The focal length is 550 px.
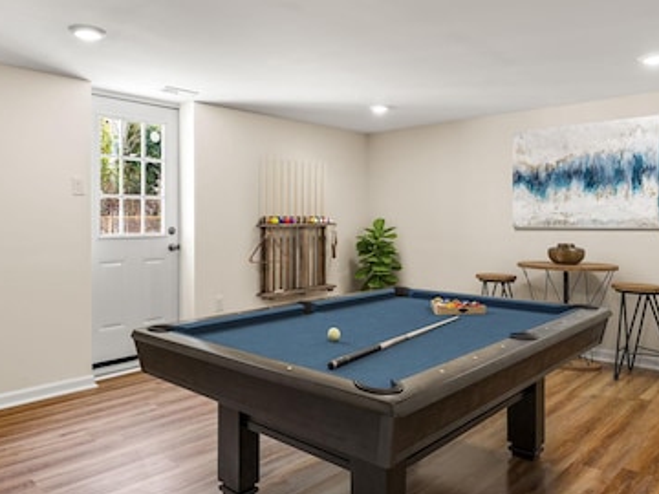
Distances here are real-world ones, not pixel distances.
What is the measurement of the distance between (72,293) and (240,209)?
1.71 meters

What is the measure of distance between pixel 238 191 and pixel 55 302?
1.89 m

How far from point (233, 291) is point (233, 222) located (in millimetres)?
637

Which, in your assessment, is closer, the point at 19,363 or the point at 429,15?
the point at 429,15

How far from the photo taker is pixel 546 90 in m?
4.47

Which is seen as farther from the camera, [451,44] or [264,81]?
[264,81]

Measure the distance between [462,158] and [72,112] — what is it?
147 inches

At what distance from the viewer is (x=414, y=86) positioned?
4.26 m

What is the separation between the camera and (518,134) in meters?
5.30

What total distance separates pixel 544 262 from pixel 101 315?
373cm

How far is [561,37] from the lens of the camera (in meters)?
3.18

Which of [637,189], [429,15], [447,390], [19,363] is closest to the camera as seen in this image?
[447,390]

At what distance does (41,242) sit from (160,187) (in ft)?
4.05

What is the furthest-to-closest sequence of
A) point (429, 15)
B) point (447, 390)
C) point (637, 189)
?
point (637, 189), point (429, 15), point (447, 390)

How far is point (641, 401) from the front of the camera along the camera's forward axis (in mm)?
3861

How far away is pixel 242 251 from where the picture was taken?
200 inches

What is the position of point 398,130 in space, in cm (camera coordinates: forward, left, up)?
(625, -77, 133)

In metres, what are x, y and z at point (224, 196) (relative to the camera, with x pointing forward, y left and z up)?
(4.90, 0.96, 0.46)

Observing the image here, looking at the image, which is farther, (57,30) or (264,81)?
(264,81)

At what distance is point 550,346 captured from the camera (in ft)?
7.48

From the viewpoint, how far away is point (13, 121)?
3500 millimetres

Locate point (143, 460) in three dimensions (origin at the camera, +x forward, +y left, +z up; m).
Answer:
(2.78, 0.95, -1.07)

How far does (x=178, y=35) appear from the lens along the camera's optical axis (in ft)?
9.76
